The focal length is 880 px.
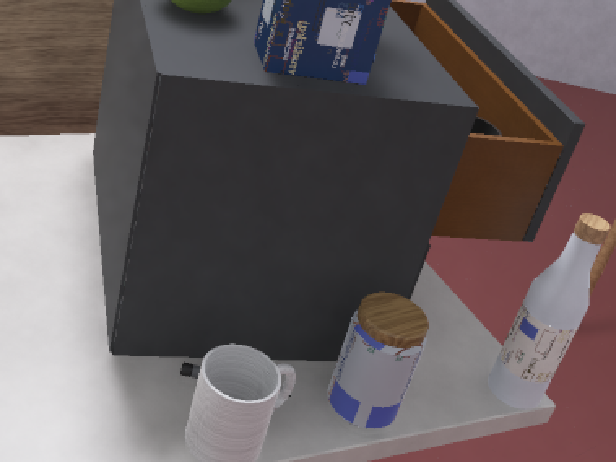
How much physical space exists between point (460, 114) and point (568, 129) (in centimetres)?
13.4

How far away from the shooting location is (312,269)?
914 millimetres

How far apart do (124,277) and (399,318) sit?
0.893ft

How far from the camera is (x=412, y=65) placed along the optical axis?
0.900m

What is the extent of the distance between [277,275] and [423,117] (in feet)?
0.714

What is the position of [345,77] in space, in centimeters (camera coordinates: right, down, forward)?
(3.5, -14.3, 82.1)

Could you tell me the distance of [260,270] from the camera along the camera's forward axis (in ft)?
2.950

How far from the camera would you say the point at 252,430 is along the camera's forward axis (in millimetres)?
812

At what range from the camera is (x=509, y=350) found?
0.997 m

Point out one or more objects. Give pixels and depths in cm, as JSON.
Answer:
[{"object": "bottle", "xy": [548, 319], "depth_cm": 95.1}, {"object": "jar", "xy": [377, 360], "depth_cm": 87.3}, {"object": "mug", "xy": [228, 420], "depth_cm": 79.9}]

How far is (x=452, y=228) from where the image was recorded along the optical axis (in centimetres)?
94.7

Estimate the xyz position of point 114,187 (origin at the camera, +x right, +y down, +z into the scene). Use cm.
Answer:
(-21.5, -4.8, 97.1)

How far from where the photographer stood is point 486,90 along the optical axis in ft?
3.430

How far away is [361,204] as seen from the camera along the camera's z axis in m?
0.880
